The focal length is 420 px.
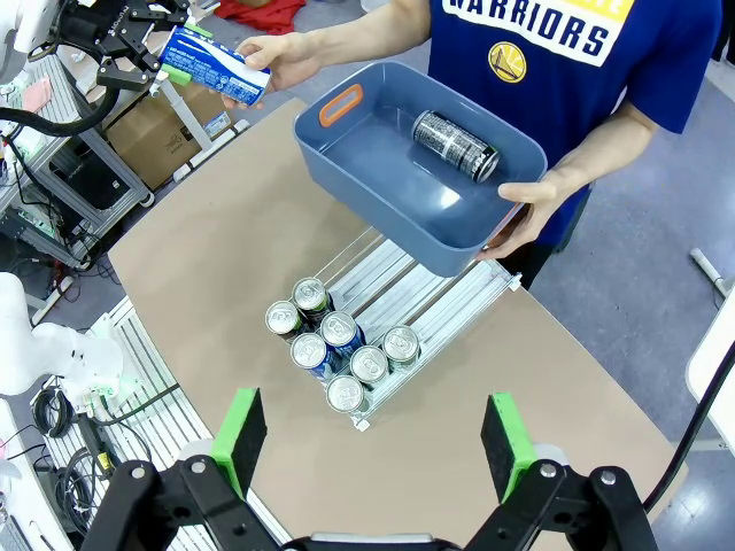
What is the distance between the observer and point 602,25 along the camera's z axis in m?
0.366

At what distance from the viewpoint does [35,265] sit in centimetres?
180.2

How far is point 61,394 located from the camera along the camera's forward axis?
83.0cm

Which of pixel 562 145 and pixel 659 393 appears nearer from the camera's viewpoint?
pixel 562 145

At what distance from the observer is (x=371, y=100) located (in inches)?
22.55

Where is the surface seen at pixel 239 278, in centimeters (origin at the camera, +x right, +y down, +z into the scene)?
(-25.0, -1.4, 78.5)

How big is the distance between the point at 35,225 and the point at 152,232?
151.8 cm

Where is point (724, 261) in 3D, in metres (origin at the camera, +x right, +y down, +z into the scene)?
(1.728, -0.118, 1.453)

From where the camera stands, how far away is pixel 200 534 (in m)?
0.735

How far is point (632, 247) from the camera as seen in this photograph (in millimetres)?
1559

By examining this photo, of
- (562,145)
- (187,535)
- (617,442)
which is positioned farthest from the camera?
(187,535)

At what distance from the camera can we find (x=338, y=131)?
0.569 meters

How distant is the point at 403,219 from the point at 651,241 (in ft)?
5.503

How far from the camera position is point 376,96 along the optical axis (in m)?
0.572

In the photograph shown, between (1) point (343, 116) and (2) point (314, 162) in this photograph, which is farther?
(1) point (343, 116)

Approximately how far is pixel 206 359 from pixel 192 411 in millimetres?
193

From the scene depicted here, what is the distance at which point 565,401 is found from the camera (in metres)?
0.639

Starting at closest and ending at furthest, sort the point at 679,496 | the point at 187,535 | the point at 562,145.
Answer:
the point at 562,145
the point at 187,535
the point at 679,496

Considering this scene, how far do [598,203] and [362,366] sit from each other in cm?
159.4

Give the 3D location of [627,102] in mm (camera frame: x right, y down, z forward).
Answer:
(381, -267, 476)

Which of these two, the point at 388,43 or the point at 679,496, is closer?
the point at 388,43

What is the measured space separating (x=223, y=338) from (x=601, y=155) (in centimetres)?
70.6

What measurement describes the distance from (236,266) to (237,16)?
2.478m
